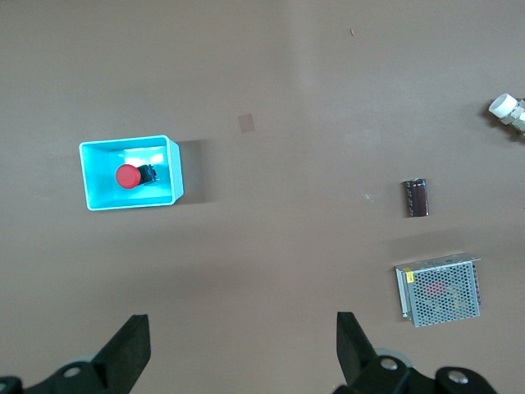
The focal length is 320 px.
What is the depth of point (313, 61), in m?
0.532
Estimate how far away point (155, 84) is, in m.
0.548
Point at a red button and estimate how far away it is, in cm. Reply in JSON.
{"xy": [128, 174], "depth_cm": 48.8}
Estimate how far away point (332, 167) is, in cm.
55.0
